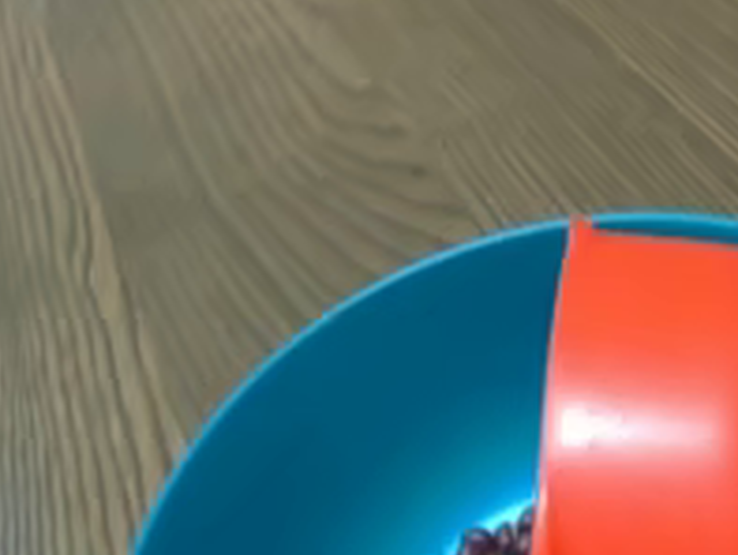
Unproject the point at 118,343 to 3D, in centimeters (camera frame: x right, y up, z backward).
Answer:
(-8.6, -2.3, -44.9)

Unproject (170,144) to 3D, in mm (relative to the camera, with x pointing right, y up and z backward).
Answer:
(-82, 57, -537)

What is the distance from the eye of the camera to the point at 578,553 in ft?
0.37

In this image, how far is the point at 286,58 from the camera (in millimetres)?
560

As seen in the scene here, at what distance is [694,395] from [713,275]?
0.060ft

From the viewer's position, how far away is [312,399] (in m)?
0.27

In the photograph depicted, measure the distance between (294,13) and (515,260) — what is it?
1.159 feet

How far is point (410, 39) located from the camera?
0.54 m

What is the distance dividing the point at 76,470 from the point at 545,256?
20.4 centimetres

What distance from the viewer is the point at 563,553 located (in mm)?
112

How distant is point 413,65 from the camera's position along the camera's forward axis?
52.7cm

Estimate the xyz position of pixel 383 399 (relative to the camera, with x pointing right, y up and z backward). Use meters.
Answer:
(0.004, -0.027, -0.277)

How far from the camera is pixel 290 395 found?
0.27 meters

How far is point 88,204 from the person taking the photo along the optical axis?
521 millimetres

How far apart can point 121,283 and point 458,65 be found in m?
0.17

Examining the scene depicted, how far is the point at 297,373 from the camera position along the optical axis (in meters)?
0.27

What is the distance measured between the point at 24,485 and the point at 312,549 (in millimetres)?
167
